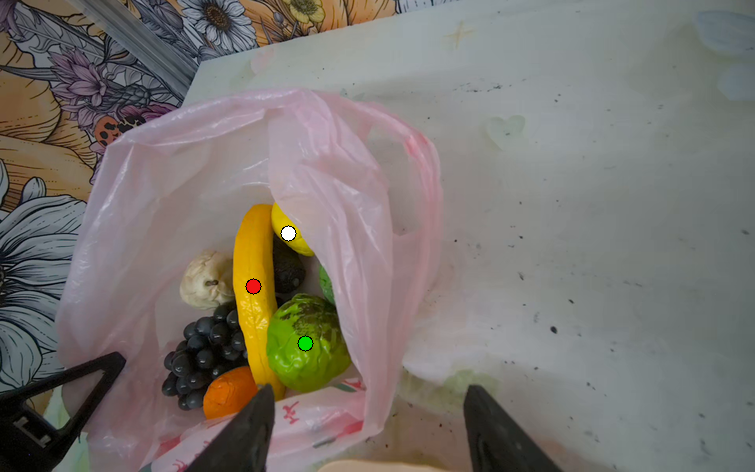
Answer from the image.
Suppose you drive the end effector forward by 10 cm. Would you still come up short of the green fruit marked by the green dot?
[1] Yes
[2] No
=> 2
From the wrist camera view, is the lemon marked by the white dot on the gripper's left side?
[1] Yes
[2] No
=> 1
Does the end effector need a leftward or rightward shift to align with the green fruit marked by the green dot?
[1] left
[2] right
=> 1
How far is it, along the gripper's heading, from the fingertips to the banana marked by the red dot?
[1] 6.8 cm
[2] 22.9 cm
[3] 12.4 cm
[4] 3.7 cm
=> 3
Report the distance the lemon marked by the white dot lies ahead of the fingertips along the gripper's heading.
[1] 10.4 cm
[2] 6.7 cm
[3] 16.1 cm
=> 3
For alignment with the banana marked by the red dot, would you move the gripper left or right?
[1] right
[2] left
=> 2
